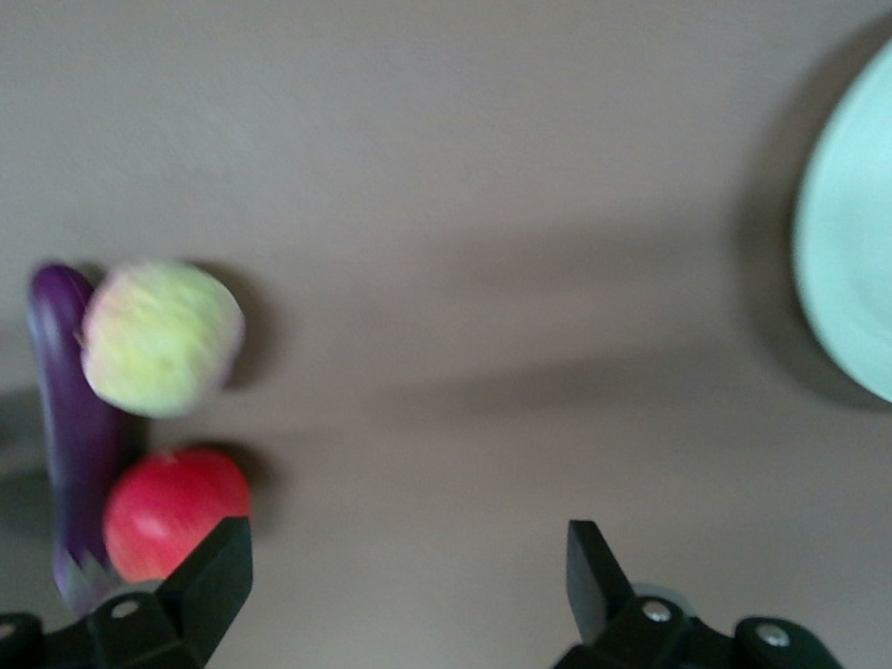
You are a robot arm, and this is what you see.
Question: Is the purple eggplant at pixel (85, 431) left or right of the gripper, and by how much? Reply in plain English.
Answer: Estimate: 0.192 metres left.

Question: How far should I advance the hand so its fingertips are level with the purple eggplant at pixel (85, 431)? Reply in plain English.
Answer: 0.137 metres along the approach axis.

